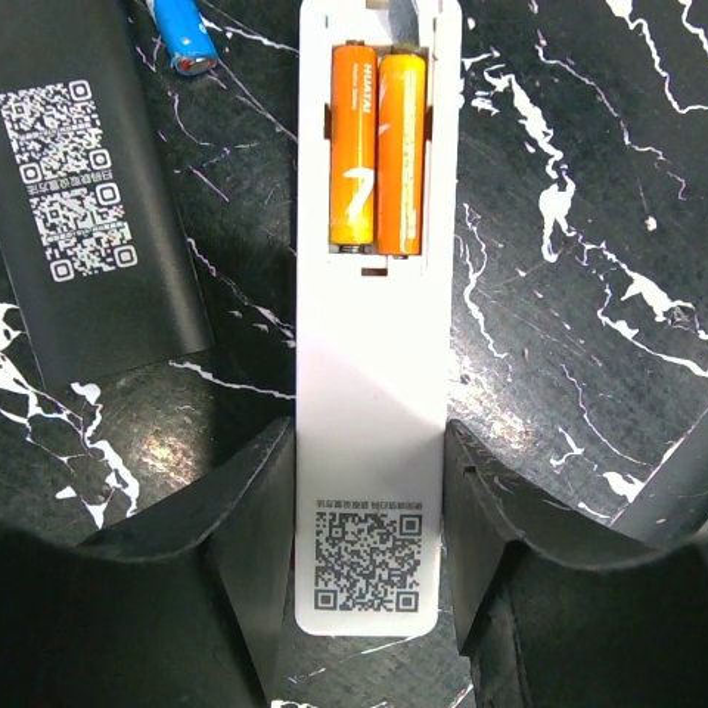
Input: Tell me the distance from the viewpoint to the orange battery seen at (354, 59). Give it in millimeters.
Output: 124 mm
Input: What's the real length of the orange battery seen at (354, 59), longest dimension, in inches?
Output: 1.7 in
